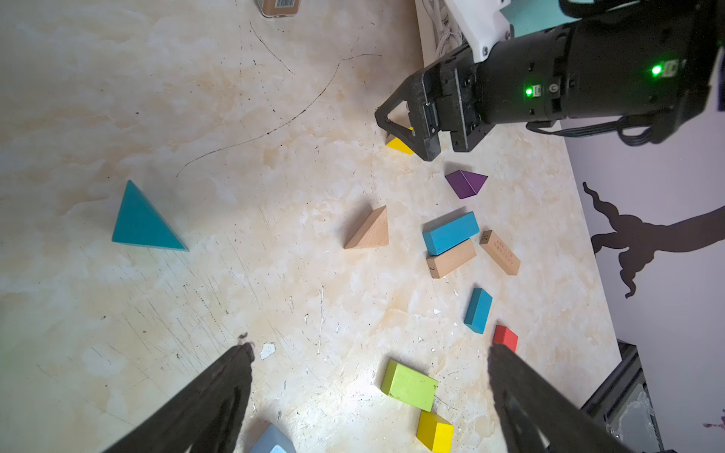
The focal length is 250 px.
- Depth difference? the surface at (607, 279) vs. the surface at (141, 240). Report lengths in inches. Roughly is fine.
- 17 in
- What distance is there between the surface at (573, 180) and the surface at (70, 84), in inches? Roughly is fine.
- 31 in
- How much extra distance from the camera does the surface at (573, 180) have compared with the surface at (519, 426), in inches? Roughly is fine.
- 19 in
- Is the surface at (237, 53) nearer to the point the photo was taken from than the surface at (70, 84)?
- No
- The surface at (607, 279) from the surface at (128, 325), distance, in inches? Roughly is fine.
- 34 in
